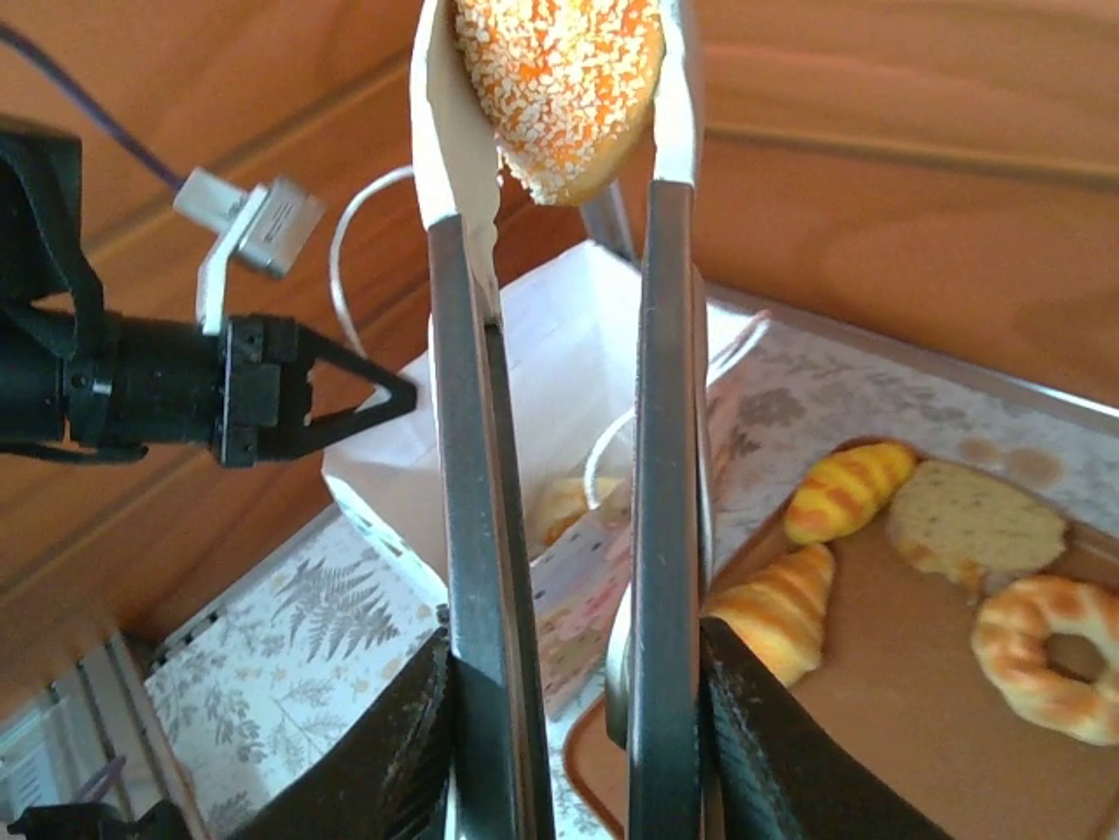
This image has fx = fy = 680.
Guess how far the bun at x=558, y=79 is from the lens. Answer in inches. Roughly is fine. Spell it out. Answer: Five inches
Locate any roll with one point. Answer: x=845, y=492
